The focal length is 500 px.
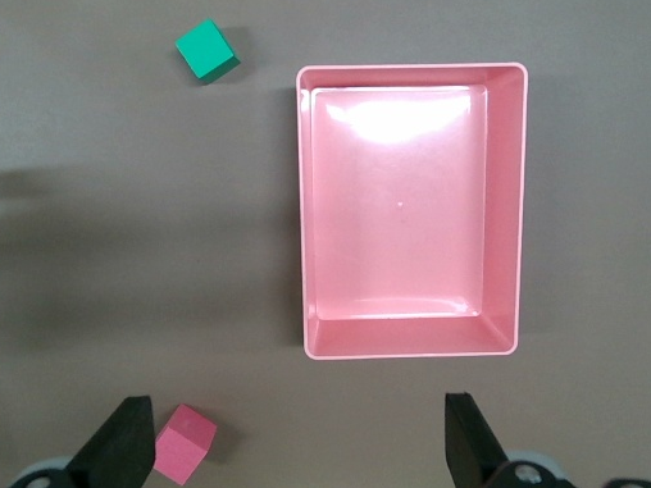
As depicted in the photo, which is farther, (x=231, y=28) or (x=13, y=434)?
(x=13, y=434)

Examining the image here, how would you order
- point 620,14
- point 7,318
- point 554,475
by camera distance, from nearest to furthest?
point 554,475
point 620,14
point 7,318

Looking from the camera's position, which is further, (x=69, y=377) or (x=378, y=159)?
(x=69, y=377)

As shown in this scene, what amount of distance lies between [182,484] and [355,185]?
0.463m

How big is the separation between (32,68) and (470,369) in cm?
68.0

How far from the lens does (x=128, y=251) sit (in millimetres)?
645

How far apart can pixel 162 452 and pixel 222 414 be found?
0.293 ft

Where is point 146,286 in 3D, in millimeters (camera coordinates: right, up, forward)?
(-234, -55, 655)

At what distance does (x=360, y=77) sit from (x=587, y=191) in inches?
12.82

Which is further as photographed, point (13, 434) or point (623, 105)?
point (13, 434)

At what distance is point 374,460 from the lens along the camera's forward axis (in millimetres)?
705

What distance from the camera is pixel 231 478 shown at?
0.714 metres

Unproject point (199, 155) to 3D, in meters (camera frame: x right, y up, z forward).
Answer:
(-0.158, 0.111, 0.618)

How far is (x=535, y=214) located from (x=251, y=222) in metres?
0.362

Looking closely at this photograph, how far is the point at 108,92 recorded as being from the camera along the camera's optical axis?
603 mm

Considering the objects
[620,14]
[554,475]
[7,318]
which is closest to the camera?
[554,475]

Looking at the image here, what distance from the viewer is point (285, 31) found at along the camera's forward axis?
23.03 inches

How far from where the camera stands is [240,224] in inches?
25.04

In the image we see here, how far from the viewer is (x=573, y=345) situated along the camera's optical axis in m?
0.665

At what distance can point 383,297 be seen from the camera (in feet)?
2.153

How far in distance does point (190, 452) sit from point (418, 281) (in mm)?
365

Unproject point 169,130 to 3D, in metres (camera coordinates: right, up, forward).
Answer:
(-0.193, 0.142, 0.612)

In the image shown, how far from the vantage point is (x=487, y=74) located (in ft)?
1.805
